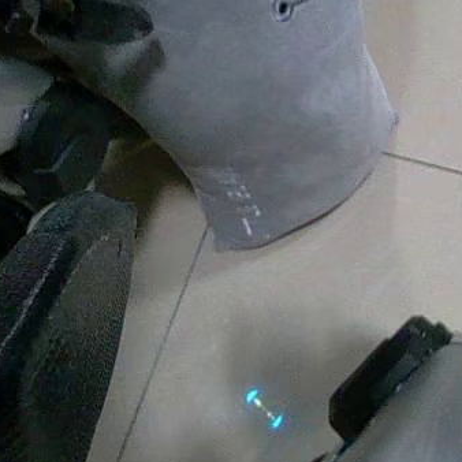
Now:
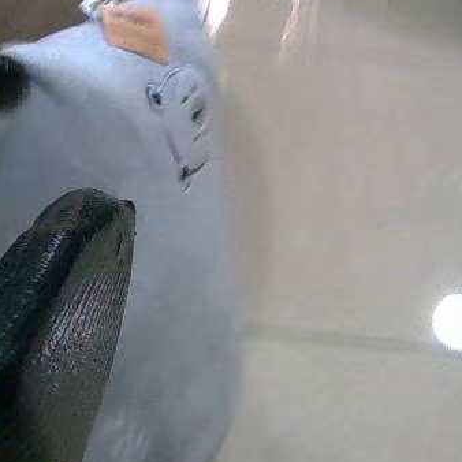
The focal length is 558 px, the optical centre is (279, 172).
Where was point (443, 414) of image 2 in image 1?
out of view
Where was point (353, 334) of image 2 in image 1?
out of view
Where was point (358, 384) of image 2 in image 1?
out of view
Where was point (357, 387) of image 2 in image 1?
out of view
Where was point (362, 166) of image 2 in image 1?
out of view
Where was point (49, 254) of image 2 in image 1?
on the gripper
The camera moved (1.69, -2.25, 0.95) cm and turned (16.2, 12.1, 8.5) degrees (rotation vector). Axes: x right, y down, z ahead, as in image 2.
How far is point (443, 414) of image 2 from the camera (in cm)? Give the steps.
In image 1: out of view, so can't triangulate
Estimated depth ≈ 57.7 cm
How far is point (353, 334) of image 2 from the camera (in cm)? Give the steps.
In image 1: out of view, so can't triangulate
Estimated depth ≈ 62.3 cm
